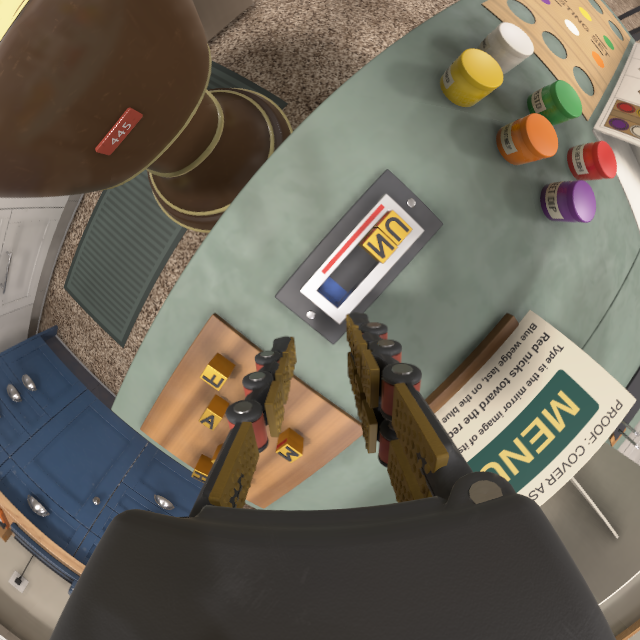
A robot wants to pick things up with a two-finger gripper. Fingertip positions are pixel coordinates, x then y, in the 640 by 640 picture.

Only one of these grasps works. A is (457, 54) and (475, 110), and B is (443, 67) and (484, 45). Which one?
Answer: A

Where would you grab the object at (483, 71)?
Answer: [[441, 58], [492, 105]]

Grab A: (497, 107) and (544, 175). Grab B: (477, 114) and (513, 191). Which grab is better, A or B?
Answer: A

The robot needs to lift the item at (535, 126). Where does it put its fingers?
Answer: [[507, 112], [536, 171]]

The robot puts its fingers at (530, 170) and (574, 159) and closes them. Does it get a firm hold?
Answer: No

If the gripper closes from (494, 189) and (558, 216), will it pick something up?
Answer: No

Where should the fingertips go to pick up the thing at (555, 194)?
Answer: [[559, 172], [567, 231]]

